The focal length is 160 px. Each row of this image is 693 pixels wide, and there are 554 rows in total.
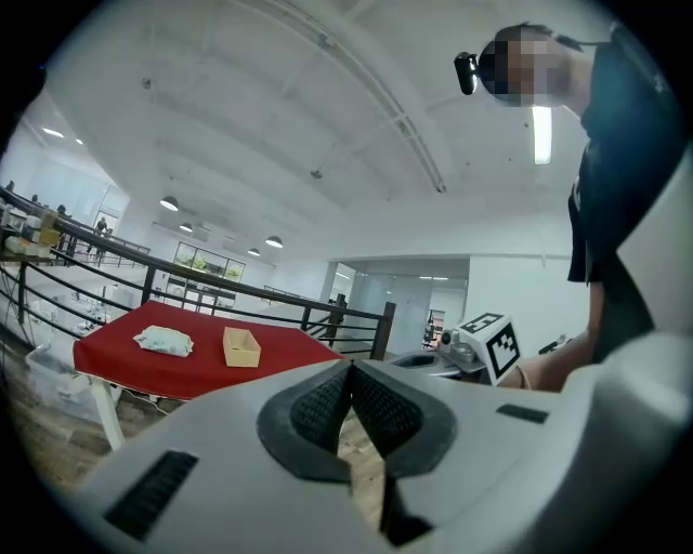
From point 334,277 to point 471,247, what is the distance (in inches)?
148.53

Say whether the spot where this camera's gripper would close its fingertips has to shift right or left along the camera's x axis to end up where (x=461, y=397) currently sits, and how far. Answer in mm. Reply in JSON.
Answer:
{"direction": "right", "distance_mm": 40}

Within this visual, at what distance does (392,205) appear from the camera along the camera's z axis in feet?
11.47

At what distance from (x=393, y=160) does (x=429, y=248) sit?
1.76m

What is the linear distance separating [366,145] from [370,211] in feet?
5.49

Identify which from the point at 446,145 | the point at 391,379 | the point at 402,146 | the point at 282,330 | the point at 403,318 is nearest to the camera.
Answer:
the point at 391,379

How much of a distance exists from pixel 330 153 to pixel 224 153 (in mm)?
2712

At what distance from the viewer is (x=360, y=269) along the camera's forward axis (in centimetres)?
569.2

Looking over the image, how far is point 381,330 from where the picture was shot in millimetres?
2748

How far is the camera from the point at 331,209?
463.0 centimetres

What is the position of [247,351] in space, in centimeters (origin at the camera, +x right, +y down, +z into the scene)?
(-38.5, 28.1, 53.1)

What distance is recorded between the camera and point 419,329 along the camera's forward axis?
13.978 feet

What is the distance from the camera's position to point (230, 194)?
168.54 inches

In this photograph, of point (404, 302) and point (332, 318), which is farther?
point (404, 302)

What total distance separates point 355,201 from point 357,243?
48.86 inches

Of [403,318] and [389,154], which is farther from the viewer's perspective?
[403,318]

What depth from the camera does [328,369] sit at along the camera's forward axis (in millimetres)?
95

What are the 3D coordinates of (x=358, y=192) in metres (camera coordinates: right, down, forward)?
(0.255, -2.135, 3.775)

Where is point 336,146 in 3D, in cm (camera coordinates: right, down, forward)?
(-23.6, -248.9, 259.4)

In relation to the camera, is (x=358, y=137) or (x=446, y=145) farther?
(x=358, y=137)

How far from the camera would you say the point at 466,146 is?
169.4 cm

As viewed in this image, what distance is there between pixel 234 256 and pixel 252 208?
2.32 meters

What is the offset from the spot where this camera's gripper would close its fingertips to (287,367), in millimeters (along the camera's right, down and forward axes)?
(-279, 346, 535)

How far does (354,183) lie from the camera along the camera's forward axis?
137.82 inches

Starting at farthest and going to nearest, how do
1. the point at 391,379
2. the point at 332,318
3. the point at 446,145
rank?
the point at 332,318 → the point at 446,145 → the point at 391,379

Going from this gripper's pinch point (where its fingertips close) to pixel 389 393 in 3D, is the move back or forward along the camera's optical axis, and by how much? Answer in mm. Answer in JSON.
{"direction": "back", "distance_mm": 41}

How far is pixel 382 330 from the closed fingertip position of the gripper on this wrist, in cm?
286.6
